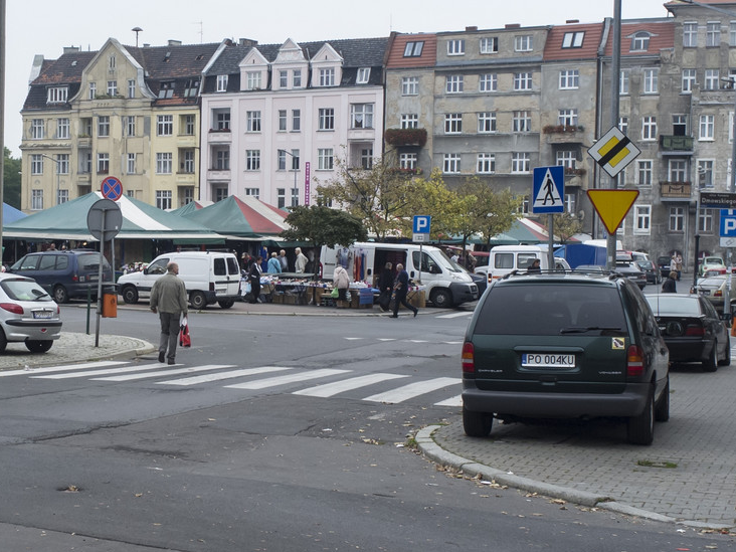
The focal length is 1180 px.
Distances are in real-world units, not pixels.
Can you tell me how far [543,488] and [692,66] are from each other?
72332 millimetres

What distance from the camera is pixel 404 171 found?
79.9 meters

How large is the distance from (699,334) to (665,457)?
33.1 feet

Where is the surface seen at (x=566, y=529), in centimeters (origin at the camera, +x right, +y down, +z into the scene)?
(133, 169, 787)

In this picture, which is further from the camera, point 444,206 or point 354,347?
point 444,206

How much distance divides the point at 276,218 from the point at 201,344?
29.6 m

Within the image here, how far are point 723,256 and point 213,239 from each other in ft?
138

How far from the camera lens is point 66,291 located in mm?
37746

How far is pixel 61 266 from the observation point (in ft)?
124

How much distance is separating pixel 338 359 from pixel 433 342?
5175mm

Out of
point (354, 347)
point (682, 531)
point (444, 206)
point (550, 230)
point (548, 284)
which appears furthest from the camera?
point (444, 206)

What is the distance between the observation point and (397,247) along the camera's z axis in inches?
1668

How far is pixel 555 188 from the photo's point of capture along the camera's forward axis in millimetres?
16029

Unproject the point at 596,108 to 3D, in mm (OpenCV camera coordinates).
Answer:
(15122, -11102, 77924)

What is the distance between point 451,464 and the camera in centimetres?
1038

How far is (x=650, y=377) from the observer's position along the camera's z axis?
11410 mm

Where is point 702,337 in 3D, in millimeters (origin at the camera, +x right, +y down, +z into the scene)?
(5845, 1072, 20622)

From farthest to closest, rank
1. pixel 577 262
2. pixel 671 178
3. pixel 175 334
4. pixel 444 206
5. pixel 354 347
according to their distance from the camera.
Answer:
1. pixel 671 178
2. pixel 444 206
3. pixel 577 262
4. pixel 354 347
5. pixel 175 334

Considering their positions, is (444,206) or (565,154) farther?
(565,154)

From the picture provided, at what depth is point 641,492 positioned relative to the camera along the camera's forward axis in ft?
30.2

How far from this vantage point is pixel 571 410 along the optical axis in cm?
1118

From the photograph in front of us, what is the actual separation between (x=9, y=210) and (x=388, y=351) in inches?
1319
